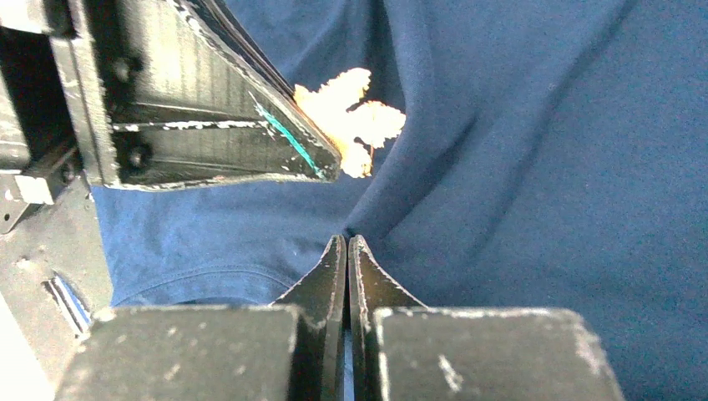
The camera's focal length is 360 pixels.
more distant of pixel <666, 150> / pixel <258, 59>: pixel <666, 150>
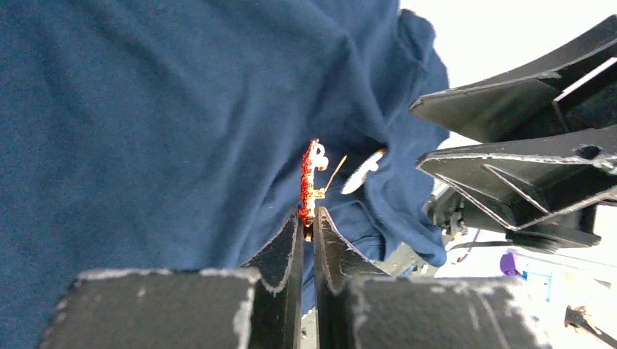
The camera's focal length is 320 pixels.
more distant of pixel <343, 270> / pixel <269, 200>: pixel <269, 200>
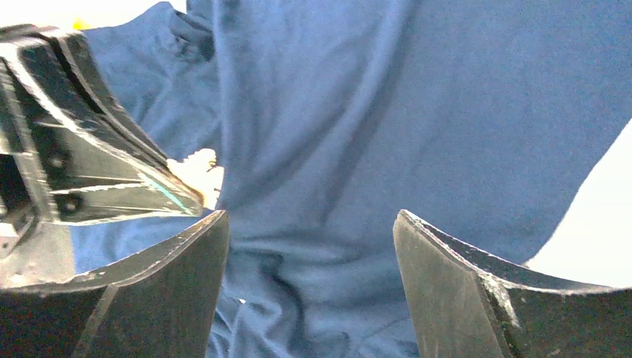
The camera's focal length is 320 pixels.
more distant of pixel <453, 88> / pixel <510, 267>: pixel <453, 88>
